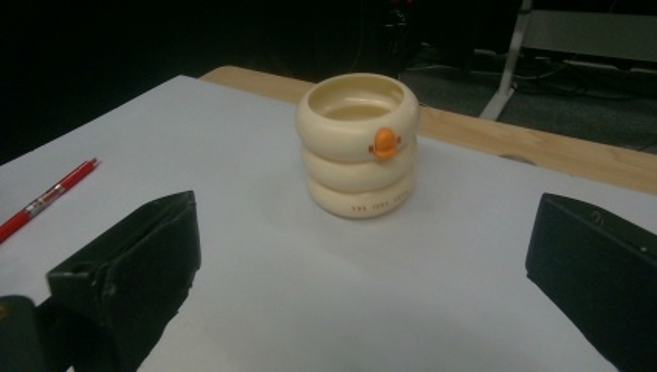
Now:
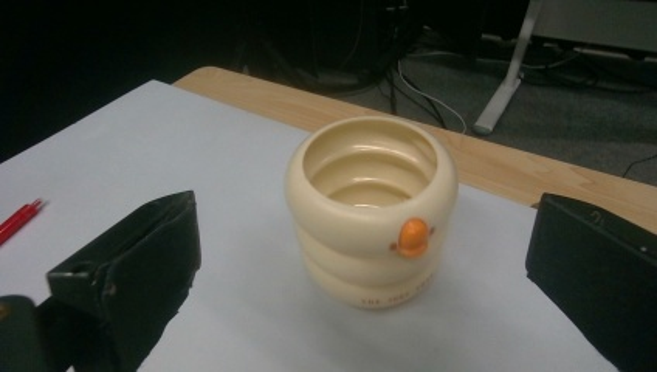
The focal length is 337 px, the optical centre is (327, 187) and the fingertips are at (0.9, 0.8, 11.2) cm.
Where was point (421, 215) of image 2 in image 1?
[389, 126]
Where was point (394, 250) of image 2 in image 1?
[371, 152]
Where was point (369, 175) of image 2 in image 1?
[357, 117]
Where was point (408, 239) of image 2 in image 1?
[381, 143]
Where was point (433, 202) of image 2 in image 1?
[398, 120]
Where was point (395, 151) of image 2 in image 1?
[376, 100]
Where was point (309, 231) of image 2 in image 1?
[312, 148]
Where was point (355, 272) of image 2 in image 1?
[345, 178]
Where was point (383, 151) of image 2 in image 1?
[367, 102]
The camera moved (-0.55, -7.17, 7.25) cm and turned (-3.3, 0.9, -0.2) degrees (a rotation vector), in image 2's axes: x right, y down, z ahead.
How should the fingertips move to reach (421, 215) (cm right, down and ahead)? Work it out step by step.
Match in image 1: (389, 126)
Lens distortion: small
With the camera's turn undone = (389, 126) rotated by (3.3, -0.9, 0.2) degrees = (385, 106)
Parallax in y = 106 - 215 = -109 px
Pixels from centre = 106 - 187 = -81 px
Depth = (focal length * move down - pixels from centre * move ahead) / parallax = (337 * (-7.17) - (-81) * 7.25) / (-109) = (-2416.29 - (-587.25)) / (-109) = -1829.04 / (-109) = 16.8 cm
Right of the camera = (x - centre x) * depth / focal length = (421 - 327) * 16.8 / 337 = 4.7 cm
Down from the camera = (y - centre y) * depth / focal length = (215 - 187) * 16.8 / 337 = 1.4 cm
From the fingertips = (right, down, depth) - fingertips = (4.7, 1.4, 16.8) - (0.9, 0.8, 11.2) = (3.8, 0.6, 5.6) cm
Between the fingers? no
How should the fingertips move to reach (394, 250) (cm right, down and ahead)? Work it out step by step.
Match in image 1: (371, 152)
Lens distortion: small
With the camera's turn undone = (371, 152) rotated by (3.3, -0.9, 0.2) degrees = (366, 132)
Parallax in y = 132 - 250 = -118 px
Pixels from centre = 132 - 187 = -55 px
Depth = (focal length * move down - pixels from centre * move ahead) / parallax = (337 * (-7.17) - (-55) * 7.25) / (-118) = (-2416.29 - (-398.75)) / (-118) = -2017.54 / (-118) = 17.1 cm
Right of the camera = (x - centre x) * depth / focal length = (394 - 327) * 17.1 / 337 = 3.4 cm
Down from the camera = (y - centre y) * depth / focal length = (250 - 187) * 17.1 / 337 = 3.2 cm
From the fingertips = (right, down, depth) - fingertips = (3.4, 3.2, 17.1) - (0.9, 0.8, 11.2) = (2.5, 2.4, 5.9) cm
Between the fingers? no
